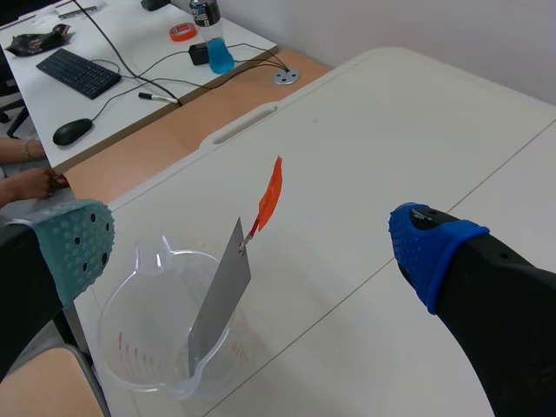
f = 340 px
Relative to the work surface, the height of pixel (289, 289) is 0 inches.
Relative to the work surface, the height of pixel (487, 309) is 8 inches.
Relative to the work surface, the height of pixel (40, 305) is 9 inches.
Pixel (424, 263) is 8 inches above the work surface.
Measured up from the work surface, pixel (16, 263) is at 9 inches.
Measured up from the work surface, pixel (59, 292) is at 9 inches.
